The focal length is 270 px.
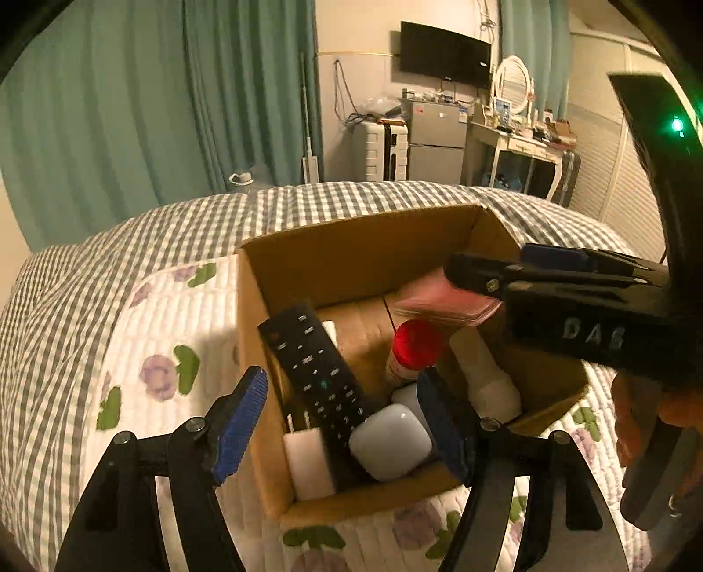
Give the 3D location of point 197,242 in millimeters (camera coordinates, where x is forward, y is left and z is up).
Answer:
(345, 208, 85)

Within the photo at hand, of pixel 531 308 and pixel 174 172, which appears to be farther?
pixel 174 172

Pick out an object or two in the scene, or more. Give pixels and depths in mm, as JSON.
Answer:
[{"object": "pale blue rounded earbud case", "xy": [389, 441], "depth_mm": 158}, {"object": "white rectangular block", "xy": [308, 461], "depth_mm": 158}, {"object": "open brown cardboard box", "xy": [360, 247], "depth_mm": 228}, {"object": "red-capped bottle", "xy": [413, 347], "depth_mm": 169}, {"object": "black remote control", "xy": [314, 361], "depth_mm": 182}, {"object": "white plastic bottle", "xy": [483, 373], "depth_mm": 210}]

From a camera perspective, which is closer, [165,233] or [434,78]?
[165,233]

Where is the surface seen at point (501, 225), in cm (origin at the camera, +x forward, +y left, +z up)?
(20.3, -14.1, 6.7)

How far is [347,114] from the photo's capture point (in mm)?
1621

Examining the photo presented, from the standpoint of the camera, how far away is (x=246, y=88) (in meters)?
1.406

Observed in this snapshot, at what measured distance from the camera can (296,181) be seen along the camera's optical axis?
2003mm

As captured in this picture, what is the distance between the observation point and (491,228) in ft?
0.710

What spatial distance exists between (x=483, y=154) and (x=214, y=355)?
223.1 cm

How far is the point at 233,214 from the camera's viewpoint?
39.4 centimetres

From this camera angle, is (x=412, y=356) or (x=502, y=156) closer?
(x=412, y=356)

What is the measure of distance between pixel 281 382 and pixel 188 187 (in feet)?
5.854

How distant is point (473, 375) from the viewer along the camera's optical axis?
0.708 ft

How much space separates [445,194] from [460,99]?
1886mm

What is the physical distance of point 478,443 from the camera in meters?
0.067

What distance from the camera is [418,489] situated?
11.3 cm

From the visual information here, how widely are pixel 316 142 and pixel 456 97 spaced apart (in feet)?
3.822
